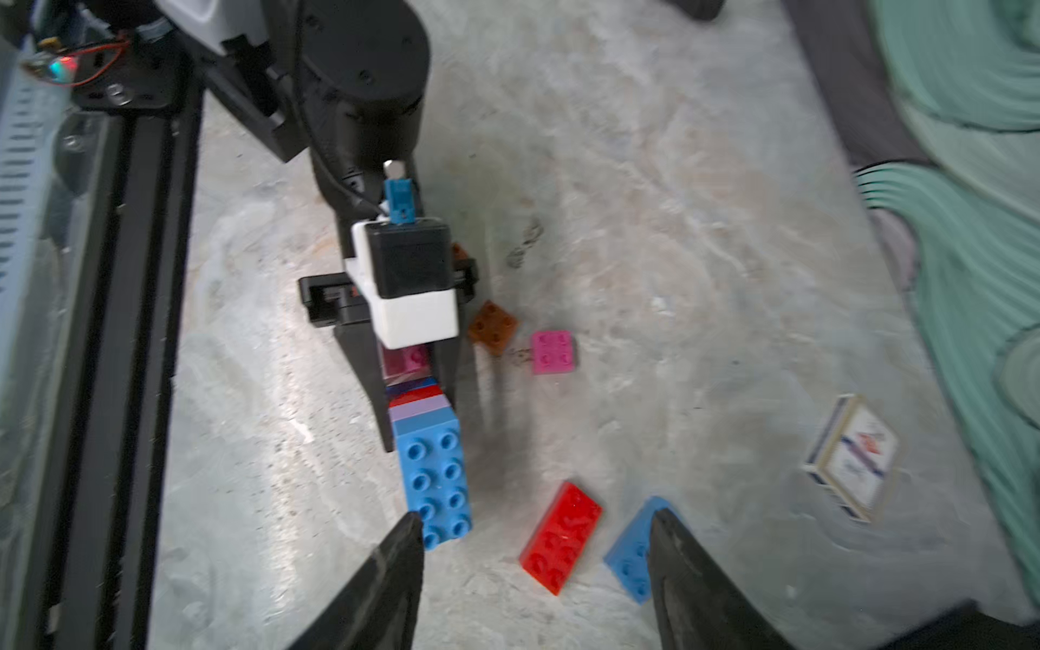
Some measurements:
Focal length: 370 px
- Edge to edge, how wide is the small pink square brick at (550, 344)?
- 1.3 inches.
